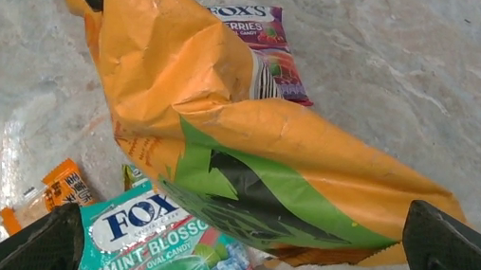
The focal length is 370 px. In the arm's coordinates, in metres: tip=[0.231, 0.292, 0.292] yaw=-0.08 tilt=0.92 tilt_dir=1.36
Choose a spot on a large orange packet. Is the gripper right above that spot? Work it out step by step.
Large orange packet: at (262, 169)
Spot straight below the gripper: (196, 252)
Gap right in the picture ≈ 0.008 m
Gap up in the picture ≈ 0.018 m
Picture right, in the arm's axes = (cos(yaw), sin(yaw)) = (cos(-0.08), sin(-0.08)) = (0.997, -0.080)
Picture up, in the arm's axes = (-sin(yaw), cos(yaw)) = (0.080, 0.997)
Move = gap right × picture right + gap up × picture up = 0.008 × (0.997, -0.080) + 0.018 × (0.080, 0.997) = (0.009, 0.017) m
Target = tip + move = (0.231, 0.292) + (0.009, 0.017) = (0.240, 0.309) m
Distance to move = √(0.009² + 0.017²) = 0.019 m
Lined up (within 0.02 m)? 0.019 < 0.02, so yes
